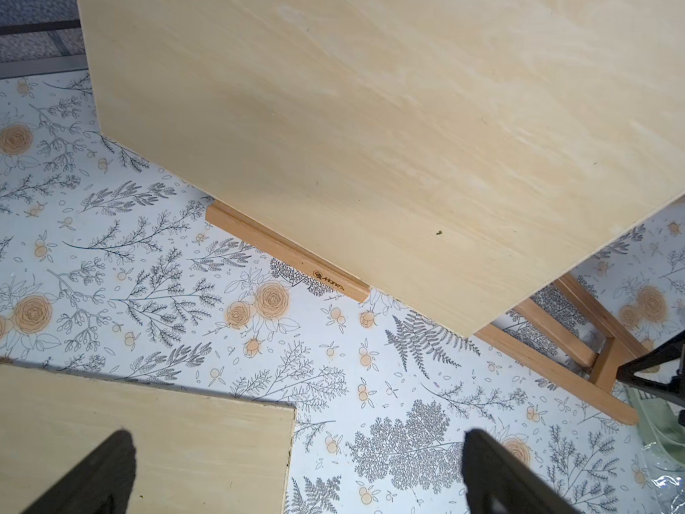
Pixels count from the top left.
Input: Say the depth of the pale plywood board @ column 407, row 110. No need to be exact. Tell me briefly.
Output: About 24 cm from the camera.
Input: closer to camera: the spot at pixel column 198, row 471 or the spot at pixel column 474, row 390? Tell me briefly.
Output: I'd say the spot at pixel column 198, row 471.
Input: Now find how far the pale plywood board @ column 407, row 110 is from the spot at pixel column 167, row 471. No need to be exact. Tell me briefly.
Output: Estimated: 38 cm.
Input: Is it the spot at pixel column 619, row 495 or the spot at pixel column 57, row 385 that's closer to the camera? Tell me briefly.
Output: The closer one is the spot at pixel column 57, row 385.
Input: Checking: how far is the spot at pixel column 312, row 188 from my camera right now? No need to be exact. Tell me briefly.
Output: Looks like 31 cm.
Input: Report the point-to-point distance between the spot at pixel column 57, row 385 and the spot at pixel column 198, row 471. No need to be exact. Tell me briefly.
Output: 17 cm or so.
Input: Would the spot at pixel column 167, row 471 be more than 60 cm from the camera in this shot? Yes or no?
Output: No
Input: What's the camera depth reading for the spot at pixel column 367, row 225? No need to be exact. Tell me briefly.
Output: Depth: 31 cm.
